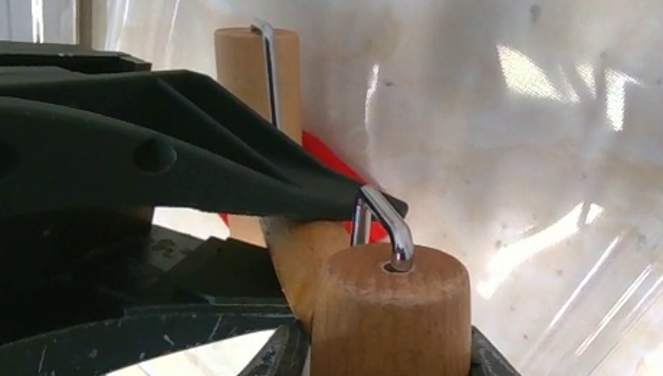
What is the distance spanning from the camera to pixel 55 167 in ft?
0.41

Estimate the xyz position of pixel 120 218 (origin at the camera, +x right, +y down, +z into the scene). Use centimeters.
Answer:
(-6.1, 0.9, 18.8)

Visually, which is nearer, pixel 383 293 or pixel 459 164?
pixel 383 293

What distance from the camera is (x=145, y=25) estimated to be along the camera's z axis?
0.30m

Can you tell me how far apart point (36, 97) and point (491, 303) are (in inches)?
6.89

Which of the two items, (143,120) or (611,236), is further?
(611,236)

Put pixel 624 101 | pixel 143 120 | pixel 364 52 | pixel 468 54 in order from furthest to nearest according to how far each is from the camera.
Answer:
pixel 364 52, pixel 468 54, pixel 624 101, pixel 143 120

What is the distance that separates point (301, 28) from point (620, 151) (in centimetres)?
13.1

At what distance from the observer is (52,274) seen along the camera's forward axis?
0.16 meters

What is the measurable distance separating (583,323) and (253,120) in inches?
5.48

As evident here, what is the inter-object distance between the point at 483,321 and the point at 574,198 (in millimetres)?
66

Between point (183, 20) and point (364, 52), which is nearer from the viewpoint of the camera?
point (364, 52)

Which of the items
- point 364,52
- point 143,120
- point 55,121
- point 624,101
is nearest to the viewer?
point 55,121

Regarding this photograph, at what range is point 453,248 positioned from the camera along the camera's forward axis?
0.801 ft

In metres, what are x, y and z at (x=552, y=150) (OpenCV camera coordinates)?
(0.077, -0.013, 0.210)

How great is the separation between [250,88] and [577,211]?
12.0 cm

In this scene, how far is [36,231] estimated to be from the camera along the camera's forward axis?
0.508ft

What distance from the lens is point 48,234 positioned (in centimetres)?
15.9

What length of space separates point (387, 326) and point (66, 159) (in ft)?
0.24

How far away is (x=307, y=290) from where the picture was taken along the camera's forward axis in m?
0.15

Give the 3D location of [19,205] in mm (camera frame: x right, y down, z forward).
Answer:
(-57, 4, 121)

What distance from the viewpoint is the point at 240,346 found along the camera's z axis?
0.34m

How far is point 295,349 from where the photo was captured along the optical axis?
0.402ft
